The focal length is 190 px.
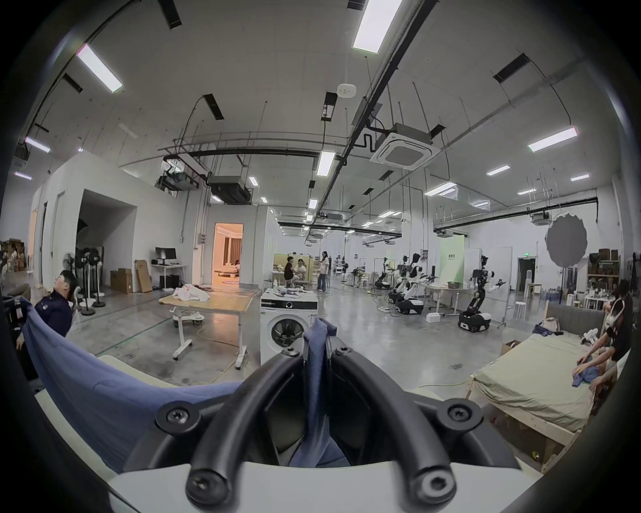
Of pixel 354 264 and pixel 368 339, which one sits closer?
pixel 368 339

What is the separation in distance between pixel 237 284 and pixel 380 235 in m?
6.470

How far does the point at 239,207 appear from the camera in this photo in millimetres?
6537

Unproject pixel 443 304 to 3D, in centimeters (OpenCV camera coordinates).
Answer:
(386.0, 150.2, 503.2)

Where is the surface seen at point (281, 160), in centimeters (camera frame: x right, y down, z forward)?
(-161.1, -401.0, 712.7)

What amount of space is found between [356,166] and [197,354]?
8.085 m

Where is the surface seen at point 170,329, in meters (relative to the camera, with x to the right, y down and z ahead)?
(-2.399, 1.151, 2.255)

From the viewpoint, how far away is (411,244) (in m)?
6.592

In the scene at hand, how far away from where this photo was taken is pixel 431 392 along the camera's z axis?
75.4 cm

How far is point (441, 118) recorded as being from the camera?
3.590m

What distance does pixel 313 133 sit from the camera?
16.791 ft

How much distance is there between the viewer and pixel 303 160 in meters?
7.157

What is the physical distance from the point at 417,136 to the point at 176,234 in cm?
739.0

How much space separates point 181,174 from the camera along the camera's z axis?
447.3cm

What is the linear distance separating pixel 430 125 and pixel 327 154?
11.587ft

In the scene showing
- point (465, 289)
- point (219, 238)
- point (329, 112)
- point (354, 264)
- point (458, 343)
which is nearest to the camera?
point (458, 343)

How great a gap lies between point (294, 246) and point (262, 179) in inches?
144.41

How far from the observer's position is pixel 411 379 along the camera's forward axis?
5.527ft

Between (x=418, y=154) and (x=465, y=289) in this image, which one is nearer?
(x=418, y=154)

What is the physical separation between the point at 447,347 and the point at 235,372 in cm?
302.8

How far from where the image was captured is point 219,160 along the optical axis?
600.4 cm

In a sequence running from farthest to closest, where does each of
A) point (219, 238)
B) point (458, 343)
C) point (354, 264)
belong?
point (354, 264), point (219, 238), point (458, 343)
